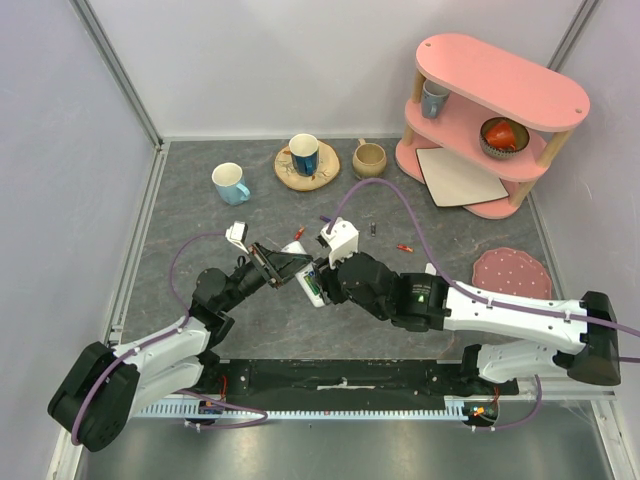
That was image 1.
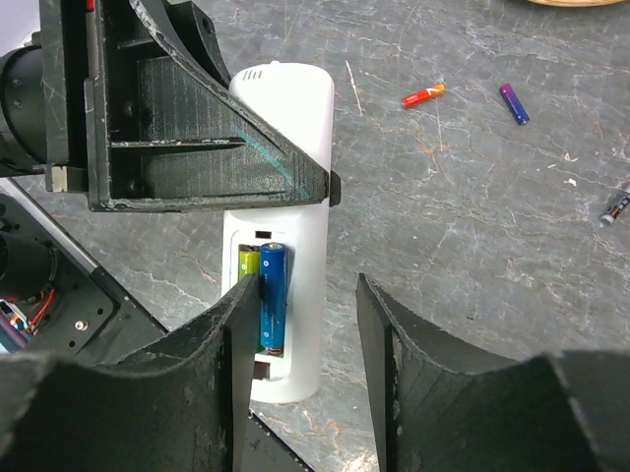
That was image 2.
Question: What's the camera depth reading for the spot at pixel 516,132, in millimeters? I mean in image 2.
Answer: 374 mm

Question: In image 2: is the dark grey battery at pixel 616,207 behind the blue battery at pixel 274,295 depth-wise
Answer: yes

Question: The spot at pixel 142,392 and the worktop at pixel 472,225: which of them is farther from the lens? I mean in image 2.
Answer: the worktop at pixel 472,225

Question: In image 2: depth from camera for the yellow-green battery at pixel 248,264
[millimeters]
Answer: 153 mm

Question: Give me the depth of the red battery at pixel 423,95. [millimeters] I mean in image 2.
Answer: 385 mm

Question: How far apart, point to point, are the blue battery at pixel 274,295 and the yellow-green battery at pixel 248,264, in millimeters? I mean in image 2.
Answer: 17 mm

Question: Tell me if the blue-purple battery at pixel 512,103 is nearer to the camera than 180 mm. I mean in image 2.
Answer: no

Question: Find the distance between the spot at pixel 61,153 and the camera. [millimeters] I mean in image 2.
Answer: 143 mm

